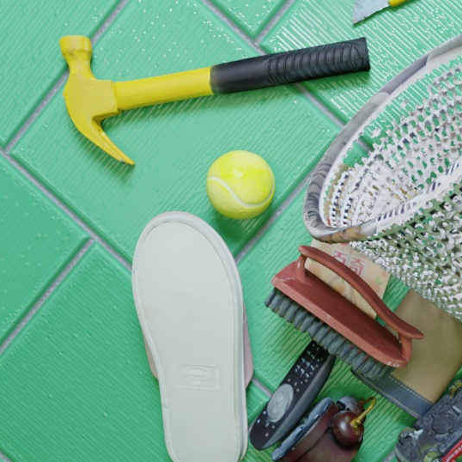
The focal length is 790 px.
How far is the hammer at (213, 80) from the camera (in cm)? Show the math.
Opposite edges: (66, 65), (369, 68)
Real size across the line of sight ≈ 29.2 cm
Apparent size = √((369 - 66)² + (68 - 65)²) = 303 px
Distance from the camera = focal length × real size / apparent size = 790 × 29.2 / 303 = 76.1 cm
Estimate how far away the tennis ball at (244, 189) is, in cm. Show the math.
Opposite edges: (240, 150), (240, 220)
Real size across the line of sight ≈ 6.7 cm
Apparent size = 220 - 150 = 70 px
Distance from the camera = focal length × real size / apparent size = 790 × 6.7 / 70 = 75.6 cm
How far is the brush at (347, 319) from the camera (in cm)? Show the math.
Opposite edges: (282, 268), (408, 361)
Real size across the line of sight ≈ 14.5 cm
Apparent size = √((408 - 282)² + (361 - 268)²) = 157 px
Distance from the camera = focal length × real size / apparent size = 790 × 14.5 / 157 = 73.0 cm
